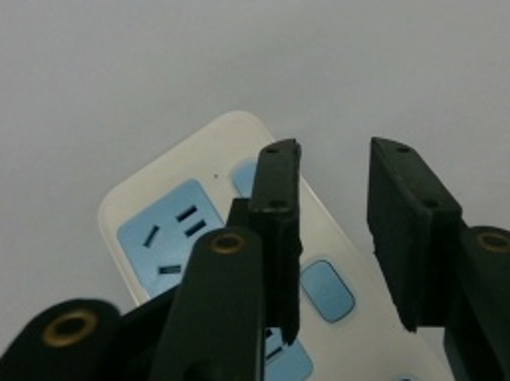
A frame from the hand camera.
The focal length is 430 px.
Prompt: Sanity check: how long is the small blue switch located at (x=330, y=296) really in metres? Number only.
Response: 0.018

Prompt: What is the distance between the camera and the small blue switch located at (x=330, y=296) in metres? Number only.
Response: 0.135

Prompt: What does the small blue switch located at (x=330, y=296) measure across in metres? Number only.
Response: 0.012

